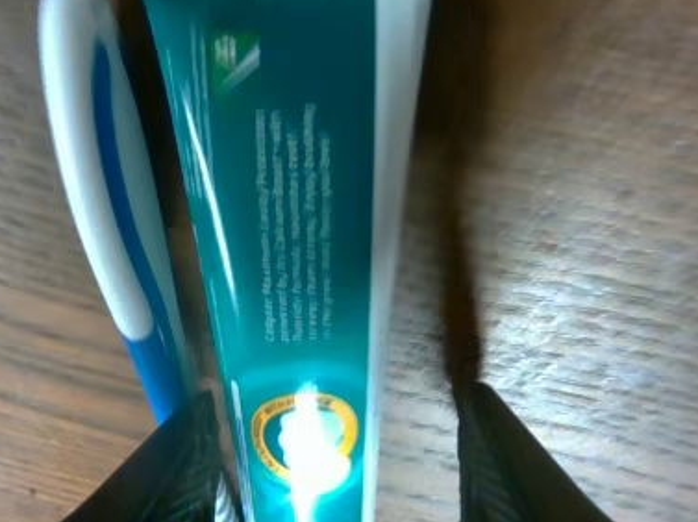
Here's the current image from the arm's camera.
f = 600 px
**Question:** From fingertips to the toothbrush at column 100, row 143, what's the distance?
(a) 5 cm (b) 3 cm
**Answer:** a

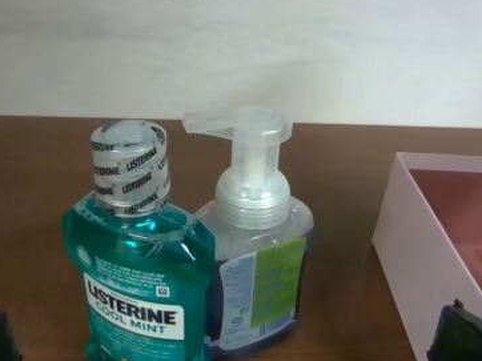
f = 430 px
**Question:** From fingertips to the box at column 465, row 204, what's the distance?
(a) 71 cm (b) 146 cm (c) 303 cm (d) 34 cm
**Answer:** d

